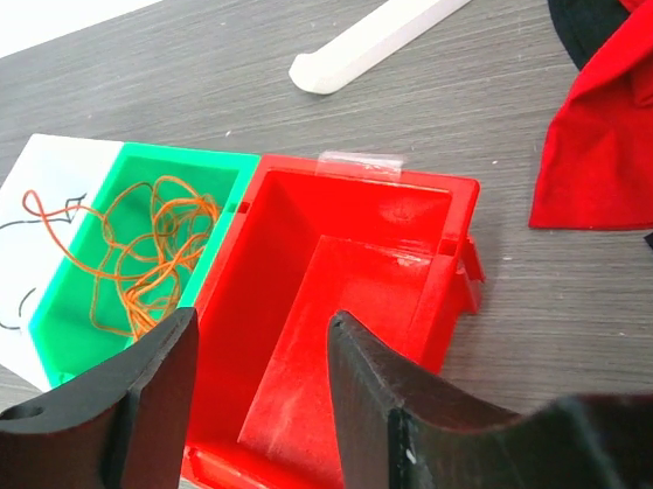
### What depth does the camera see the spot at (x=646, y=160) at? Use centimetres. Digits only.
27

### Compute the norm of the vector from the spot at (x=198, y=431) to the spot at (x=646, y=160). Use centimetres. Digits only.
27

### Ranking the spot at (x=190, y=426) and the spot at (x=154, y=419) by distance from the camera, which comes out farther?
spot at (x=190, y=426)

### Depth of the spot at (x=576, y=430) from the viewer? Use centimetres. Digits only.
4

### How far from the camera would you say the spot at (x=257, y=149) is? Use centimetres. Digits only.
40

